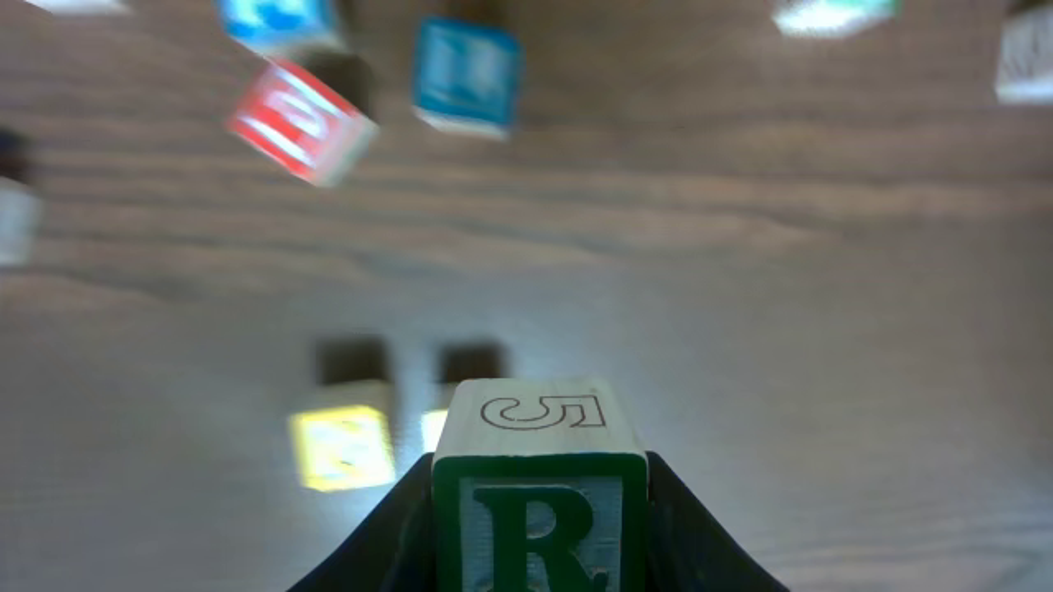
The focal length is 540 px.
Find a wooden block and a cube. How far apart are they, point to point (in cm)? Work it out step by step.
Wooden block: at (1025, 64), depth ≈ 21.9 cm
Cube: at (301, 124), depth ≈ 17.7 cm
Offset in the image plane ≈ 28.3 cm
Depth offset = 21.9 − 17.7 = 4.2 cm
Total distance = √(offset in the image plane² + depth offset²) = √(28.3² + 4.2²) = 28.6 cm
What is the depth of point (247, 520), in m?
0.23
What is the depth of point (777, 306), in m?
0.24
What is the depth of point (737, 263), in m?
0.23
